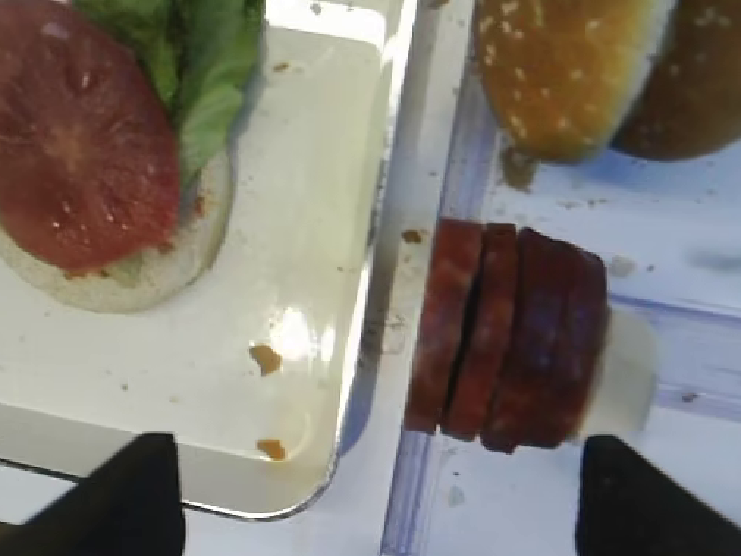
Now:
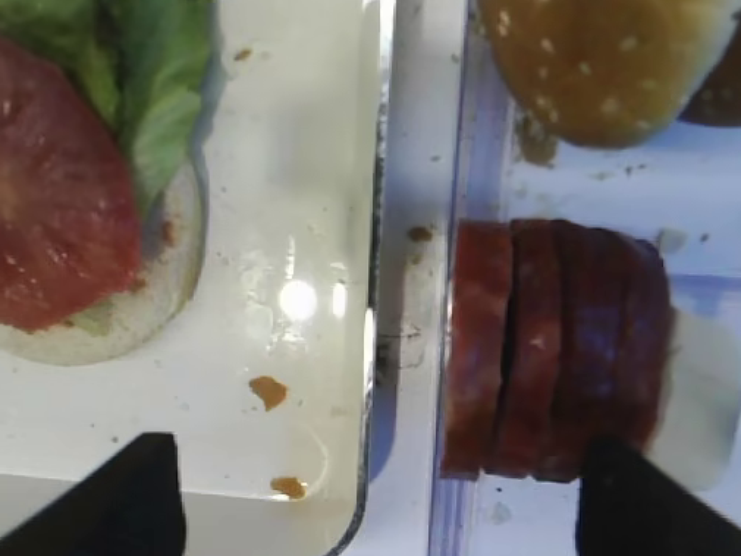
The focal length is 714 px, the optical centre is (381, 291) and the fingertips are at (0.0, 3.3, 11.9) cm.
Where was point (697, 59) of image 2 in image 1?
[623, 89]
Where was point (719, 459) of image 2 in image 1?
[635, 433]
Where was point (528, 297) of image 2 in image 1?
[491, 278]
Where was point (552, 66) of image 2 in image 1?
[523, 90]
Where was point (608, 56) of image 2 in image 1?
[562, 84]
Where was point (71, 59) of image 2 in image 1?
[143, 49]
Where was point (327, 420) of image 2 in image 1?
[314, 392]
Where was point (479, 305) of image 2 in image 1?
[449, 277]
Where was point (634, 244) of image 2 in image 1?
[584, 253]
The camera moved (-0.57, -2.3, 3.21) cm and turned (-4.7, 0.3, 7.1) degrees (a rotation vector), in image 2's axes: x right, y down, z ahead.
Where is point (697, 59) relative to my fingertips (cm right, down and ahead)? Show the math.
Same point in image 1: (623, 89)
Lens distortion: small
Without the rotation = (623, 89) rotated by (4.7, -0.3, -7.1) degrees = (595, -5)
Shift in x = 595 - 697 = -102 px
Pixels from centre = 595 - 381 = 214 px
Depth = (focal length * move right - pixels from centre * move ahead) / shift = (714 * (-0.57) - 214 * 3.21) / (-102) = (-406.98 - 686.94) / (-102) = -1093.92 / (-102) = 10.7 cm
Right of the camera = (x - centre x) * depth / focal length = (697 - 381) * 10.7 / 714 = 4.7 cm
Down from the camera = (y - centre y) * depth / focal length = (59 - 291) * 10.7 / 714 = -3.5 cm
Offset = (right, down, depth) - fingertips = (4.7, -3.5, 10.7) - (0.0, 3.3, 11.9) = (4.7, -6.8, -1.2) cm
Would closing now pinch that exact spot? no
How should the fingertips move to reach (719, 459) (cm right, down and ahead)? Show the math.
Same point in image 1: (635, 433)
Lens distortion: small
Without the rotation = (635, 433) rotated by (4.7, -0.3, -7.1) degrees = (640, 341)
Shift in y = 341 - 459 = -118 px
Pixels from centre = 341 - 291 = 50 px
Depth = (focal length * move down - pixels from centre * move ahead) / shift = (714 * (-2.3) - 50 * 3.21) / (-118) = (-1642.2 - 160.5) / (-118) = -1802.7 / (-118) = 15.3 cm
Right of the camera = (x - centre x) * depth / focal length = (719 - 381) * 15.3 / 714 = 7.2 cm
Down from the camera = (y - centre y) * depth / focal length = (459 - 291) * 15.3 / 714 = 3.6 cm
Offset = (right, down, depth) - fingertips = (7.2, 3.6, 15.3) - (0.0, 3.3, 11.9) = (7.2, 0.3, 3.4) cm
Would closing now pinch that exact spot? no
